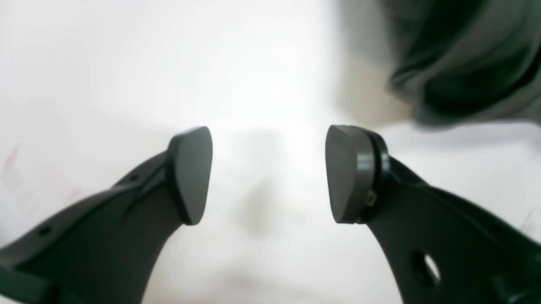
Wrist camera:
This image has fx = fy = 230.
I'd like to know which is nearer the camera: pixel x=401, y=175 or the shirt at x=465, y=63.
Pretty sure it's pixel x=401, y=175.

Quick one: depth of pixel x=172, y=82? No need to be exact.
0.22 metres.

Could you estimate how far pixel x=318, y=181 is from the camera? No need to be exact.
It's 0.19 metres away.

